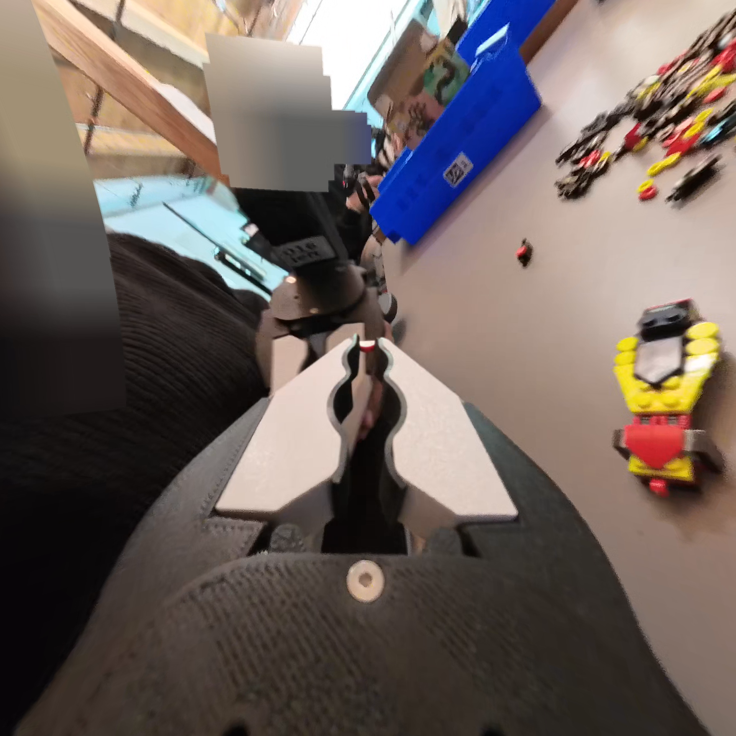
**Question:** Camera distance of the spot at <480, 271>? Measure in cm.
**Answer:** Around 32.2cm

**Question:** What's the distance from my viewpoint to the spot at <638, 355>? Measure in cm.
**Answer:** Around 13.2cm

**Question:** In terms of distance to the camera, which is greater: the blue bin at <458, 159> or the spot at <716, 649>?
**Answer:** The blue bin at <458, 159>

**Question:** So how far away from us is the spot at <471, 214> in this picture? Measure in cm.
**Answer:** Around 43.1cm

